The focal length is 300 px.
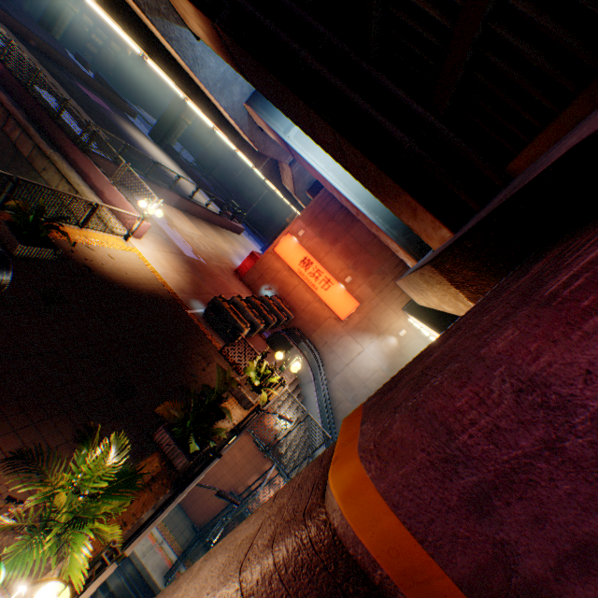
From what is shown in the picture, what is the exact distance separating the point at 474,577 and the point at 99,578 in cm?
415

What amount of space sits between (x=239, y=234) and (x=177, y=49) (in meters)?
23.8

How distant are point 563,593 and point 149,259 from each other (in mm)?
14579

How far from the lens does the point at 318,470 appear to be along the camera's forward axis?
305 cm

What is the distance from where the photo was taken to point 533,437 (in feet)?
5.87

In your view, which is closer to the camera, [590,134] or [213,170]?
[590,134]

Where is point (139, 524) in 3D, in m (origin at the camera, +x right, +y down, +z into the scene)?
(-2.88, 4.08, 5.41)

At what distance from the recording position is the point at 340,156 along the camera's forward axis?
746 cm

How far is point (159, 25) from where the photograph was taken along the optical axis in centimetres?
830

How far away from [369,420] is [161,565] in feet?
42.4

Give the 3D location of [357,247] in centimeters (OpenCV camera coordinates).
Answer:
(370, -329, 1895)

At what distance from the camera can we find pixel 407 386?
258 cm

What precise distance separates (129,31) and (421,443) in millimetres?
13034

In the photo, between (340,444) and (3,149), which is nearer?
(340,444)

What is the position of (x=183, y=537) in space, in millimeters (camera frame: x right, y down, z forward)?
(-4598, 9513, 11914)

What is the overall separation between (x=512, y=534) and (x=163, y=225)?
63.9ft

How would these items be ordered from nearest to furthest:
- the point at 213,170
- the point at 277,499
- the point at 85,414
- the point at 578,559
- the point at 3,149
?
the point at 578,559
the point at 277,499
the point at 85,414
the point at 3,149
the point at 213,170

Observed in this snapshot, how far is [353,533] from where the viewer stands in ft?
6.90

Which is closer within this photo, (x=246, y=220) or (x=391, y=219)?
(x=391, y=219)

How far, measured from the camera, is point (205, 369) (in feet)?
33.7

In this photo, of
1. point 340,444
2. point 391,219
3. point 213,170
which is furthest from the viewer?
point 213,170

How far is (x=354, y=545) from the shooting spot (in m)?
2.11

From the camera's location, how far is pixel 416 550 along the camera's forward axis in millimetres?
1965
